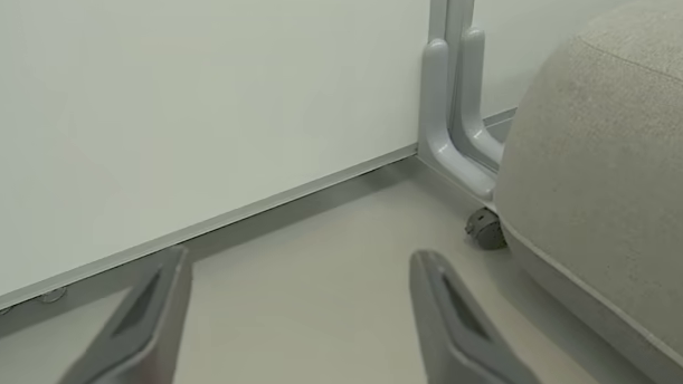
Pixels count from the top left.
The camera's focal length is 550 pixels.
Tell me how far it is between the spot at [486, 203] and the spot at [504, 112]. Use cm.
23.4
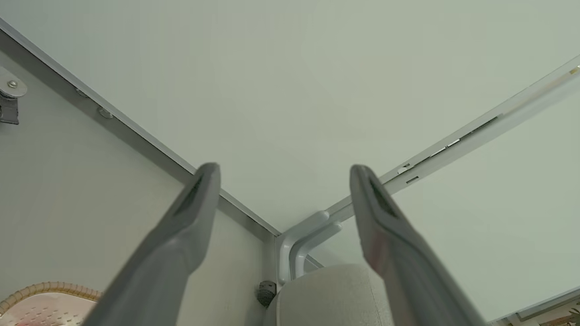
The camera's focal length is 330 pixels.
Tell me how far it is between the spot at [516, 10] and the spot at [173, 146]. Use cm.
77.4
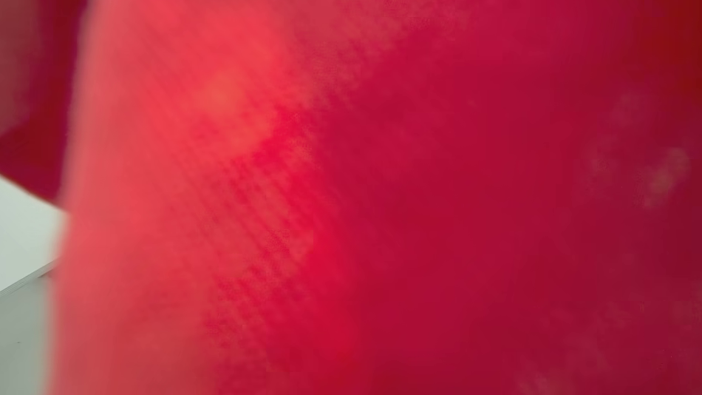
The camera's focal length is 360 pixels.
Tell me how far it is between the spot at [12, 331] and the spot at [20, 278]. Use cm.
10.6
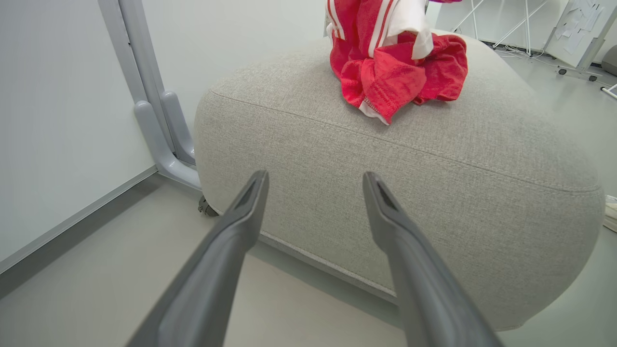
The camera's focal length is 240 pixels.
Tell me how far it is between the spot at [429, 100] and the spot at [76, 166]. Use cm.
60.0
